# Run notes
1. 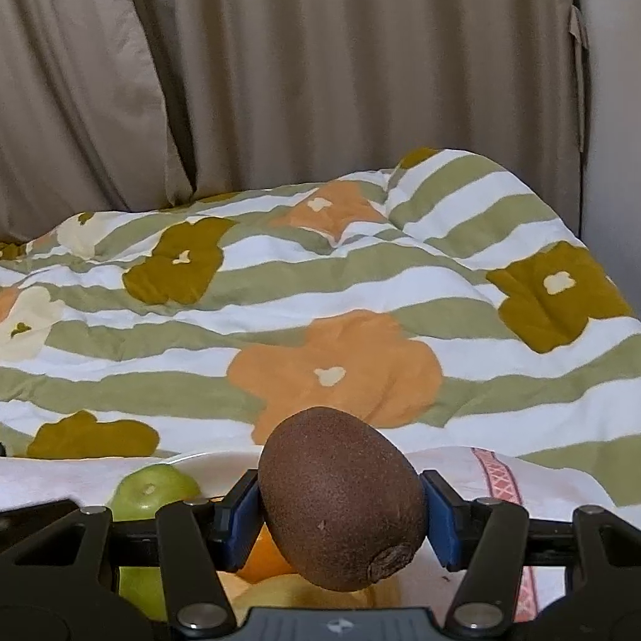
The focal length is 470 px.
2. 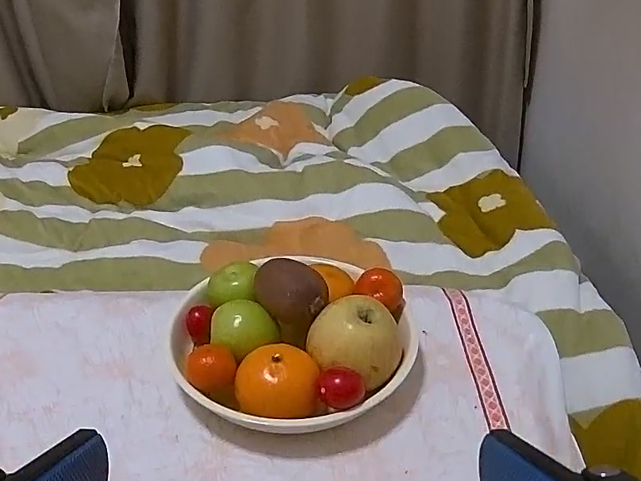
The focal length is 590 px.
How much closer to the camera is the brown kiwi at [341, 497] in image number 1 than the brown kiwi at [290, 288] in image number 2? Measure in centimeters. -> 33.0 centimeters
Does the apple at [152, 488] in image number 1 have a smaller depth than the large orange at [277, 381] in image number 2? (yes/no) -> Yes
